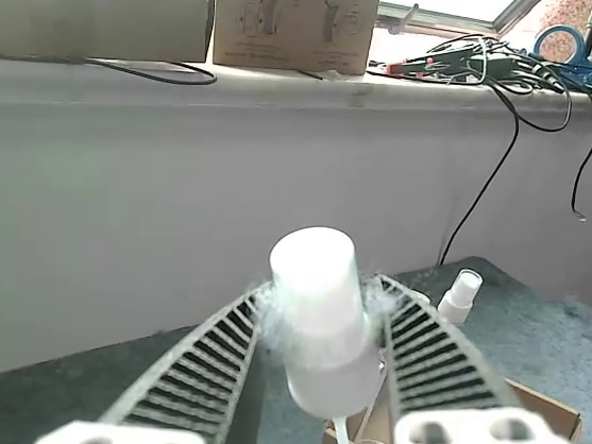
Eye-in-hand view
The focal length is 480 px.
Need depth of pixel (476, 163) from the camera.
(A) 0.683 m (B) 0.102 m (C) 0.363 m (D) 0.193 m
(A)
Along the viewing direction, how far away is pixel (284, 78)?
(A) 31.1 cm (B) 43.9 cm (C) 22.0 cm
(B)
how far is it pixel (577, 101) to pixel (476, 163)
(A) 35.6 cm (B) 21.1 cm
(B)
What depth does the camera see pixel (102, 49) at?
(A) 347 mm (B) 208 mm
(A)
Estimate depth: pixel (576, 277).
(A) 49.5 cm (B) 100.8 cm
(B)
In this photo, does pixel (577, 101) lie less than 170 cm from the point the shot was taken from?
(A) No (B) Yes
(B)
